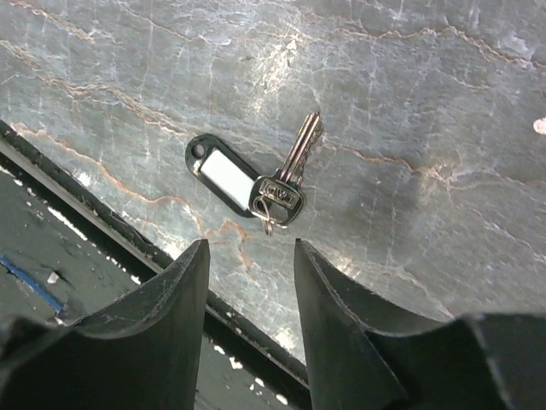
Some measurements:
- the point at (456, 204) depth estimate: 0.150 meters
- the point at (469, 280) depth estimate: 0.157 meters
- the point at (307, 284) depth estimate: 0.107 meters
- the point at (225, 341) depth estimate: 0.205 meters
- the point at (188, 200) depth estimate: 0.186 meters
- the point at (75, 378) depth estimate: 0.043 meters
